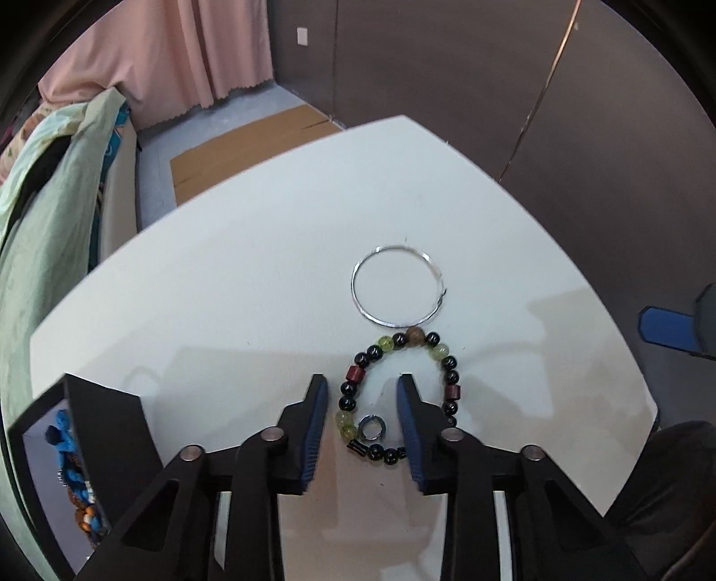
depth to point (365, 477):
11 cm
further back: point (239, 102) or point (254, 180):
point (239, 102)
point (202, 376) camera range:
12 cm
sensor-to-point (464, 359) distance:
13 cm
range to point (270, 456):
7 cm
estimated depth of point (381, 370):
13 cm
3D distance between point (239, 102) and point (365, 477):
165 cm
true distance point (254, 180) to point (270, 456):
19 cm
